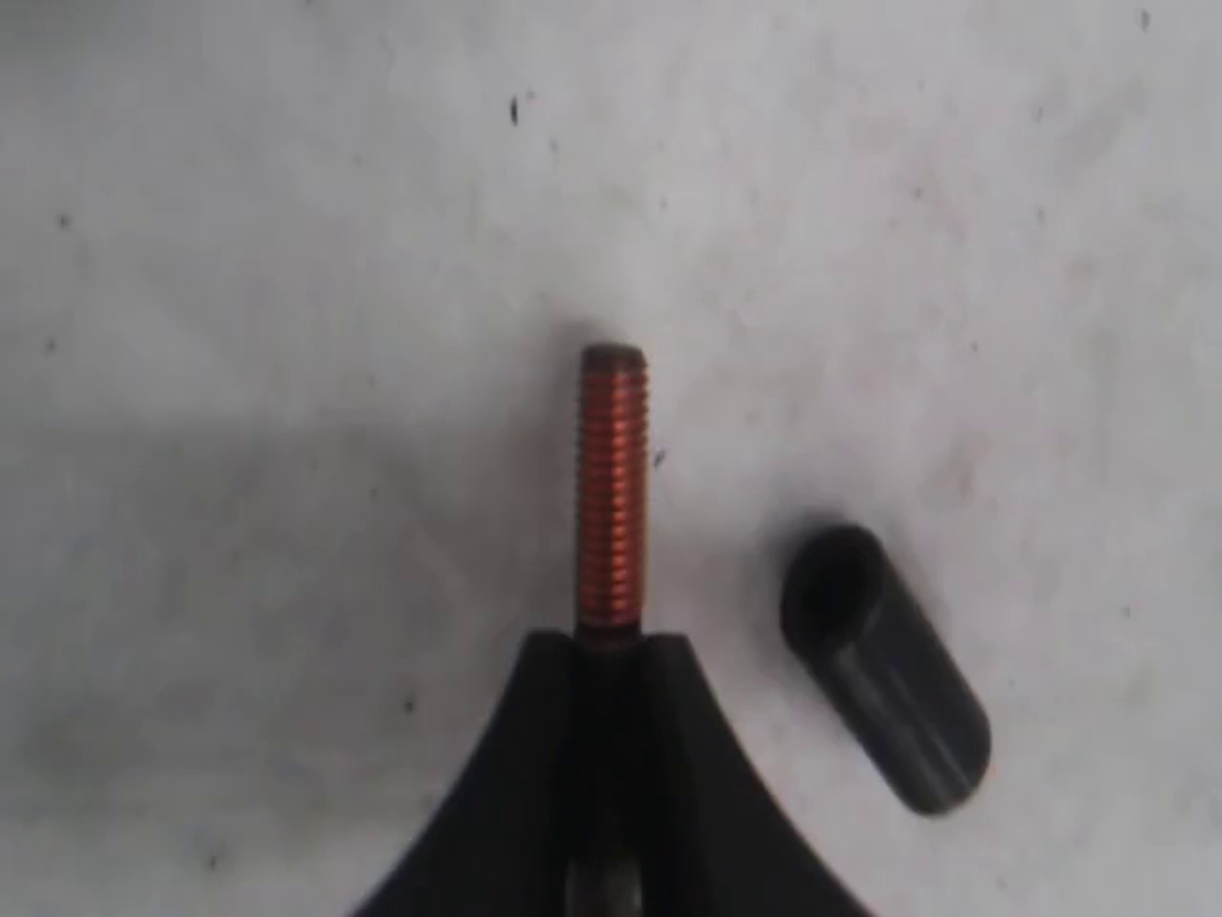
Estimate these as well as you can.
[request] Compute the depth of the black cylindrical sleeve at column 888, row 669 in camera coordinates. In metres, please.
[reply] 0.129 m from the camera.
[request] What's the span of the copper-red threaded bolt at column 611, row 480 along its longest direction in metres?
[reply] Maybe 0.035 m.
